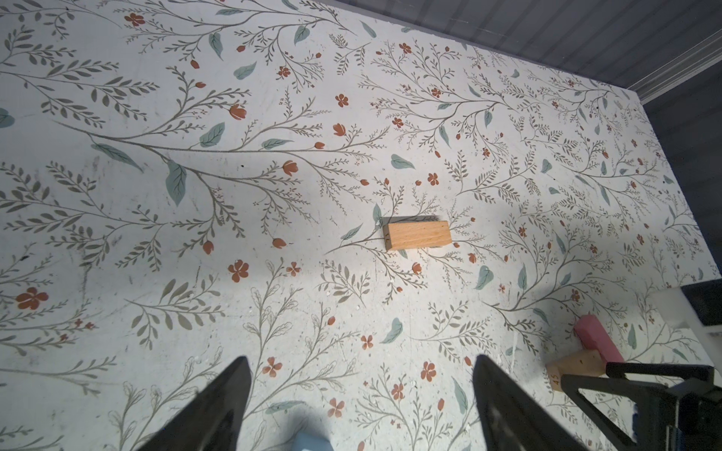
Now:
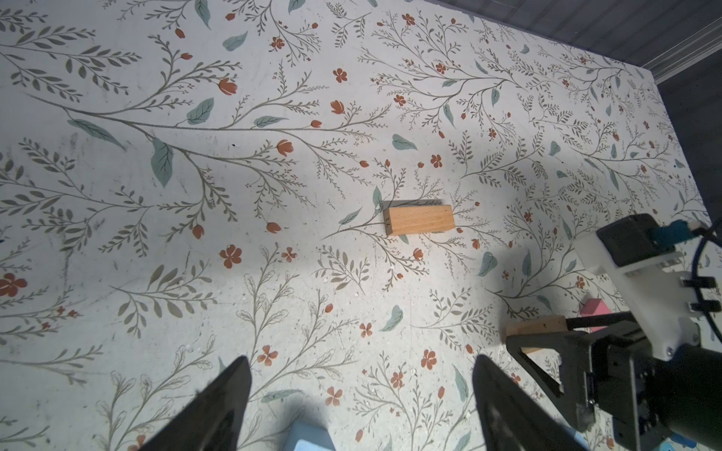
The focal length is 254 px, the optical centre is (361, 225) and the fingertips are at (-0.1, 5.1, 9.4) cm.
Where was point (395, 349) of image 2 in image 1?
[395, 361]
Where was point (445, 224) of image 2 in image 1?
[442, 239]
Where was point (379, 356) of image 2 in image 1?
[380, 368]
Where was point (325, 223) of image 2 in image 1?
[327, 238]
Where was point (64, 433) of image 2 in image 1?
[77, 443]
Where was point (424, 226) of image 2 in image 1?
[422, 241]
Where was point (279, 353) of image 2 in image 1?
[283, 365]
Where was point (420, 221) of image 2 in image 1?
[418, 237]
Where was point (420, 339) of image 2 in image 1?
[419, 351]
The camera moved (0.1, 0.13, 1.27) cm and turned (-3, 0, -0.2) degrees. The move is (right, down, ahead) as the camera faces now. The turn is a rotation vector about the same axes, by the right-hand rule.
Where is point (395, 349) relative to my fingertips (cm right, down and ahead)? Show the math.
Same point in image 1: (395, 361)
Lens distortion: small
With the camera's turn undone = (395, 361) rotated by (3, 0, 0.2) degrees = (394, 344)
Disparity in y = 344 − 349 = -5 px, too small to triangulate
Depth ≈ 23.3 cm
Right of the camera ≈ 3.1 cm
Down from the camera ≈ 10.7 cm
From the fingertips = (right, down, depth) − fingertips = (3.1, 10.7, 23.3) − (-0.1, 5.1, 9.4) = (3.2, 5.6, 13.9) cm
Between the fingers? no
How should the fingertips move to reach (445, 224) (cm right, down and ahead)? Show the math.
Same point in image 1: (442, 239)
Lens distortion: small
With the camera's turn undone = (442, 239) rotated by (3, 0, 0.2) degrees = (442, 226)
Disparity in x = 442 − 445 = -3 px, too small to triangulate
Depth ≈ 26.7 cm
Right of the camera = (x − centre x) × depth ÷ focal length = (445 − 361) × 26.7 ÷ 254 = 8.8 cm
Down from the camera = (y − centre y) × depth ÷ focal length = (224 − 225) × 26.7 ÷ 254 = -0.1 cm
From the fingertips = (right, down, depth) − fingertips = (8.8, -0.1, 26.7) − (-0.1, 5.1, 9.4) = (8.9, -5.2, 17.3) cm
Between the fingers? no
